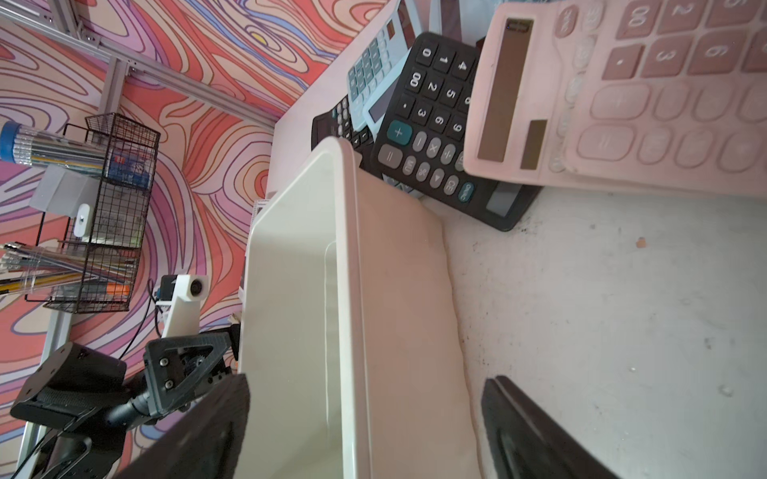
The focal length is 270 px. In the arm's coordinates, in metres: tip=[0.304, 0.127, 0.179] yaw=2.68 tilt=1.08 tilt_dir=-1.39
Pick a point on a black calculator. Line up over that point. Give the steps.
Black calculator: pixel (431, 124)
Spot straight below the gripper: (541, 363)
Gap right in the image ≈ -0.034 m
Gap up in the image ≈ 0.187 m
Image right, in the arm's axes = (cos(yaw), sin(yaw)) = (cos(2.68), sin(2.68)) = (-0.895, 0.445)
Image up, in the arm's axes = (-sin(yaw), cos(yaw)) = (-0.445, -0.895)
Move = gap right × image right + gap up × image up = -0.034 × (-0.895, 0.445) + 0.187 × (-0.445, -0.895) = (-0.053, -0.182) m
Goal = tip + move = (0.304, 0.127) + (-0.053, -0.182) = (0.251, -0.055) m
Distance to move = √((-0.053)² + (-0.182)²) = 0.190 m
Lined up before the move (within 0.02 m)? 0.190 ≥ 0.02, so no
